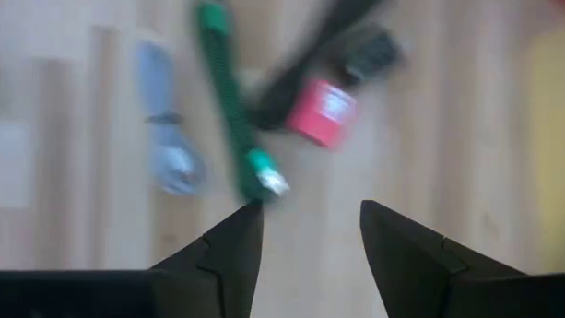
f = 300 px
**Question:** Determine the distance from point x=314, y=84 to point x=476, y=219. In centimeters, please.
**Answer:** It comes to 17.9 cm.

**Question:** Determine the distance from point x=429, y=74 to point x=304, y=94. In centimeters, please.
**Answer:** It comes to 11.0 cm.

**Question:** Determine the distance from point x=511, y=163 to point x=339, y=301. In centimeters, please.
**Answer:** It comes to 18.6 cm.

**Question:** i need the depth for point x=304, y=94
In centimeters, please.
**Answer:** Approximately 21.4 cm.

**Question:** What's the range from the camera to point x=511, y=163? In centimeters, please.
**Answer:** Close to 24.9 cm.

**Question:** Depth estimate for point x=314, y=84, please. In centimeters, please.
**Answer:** Around 20.8 cm.

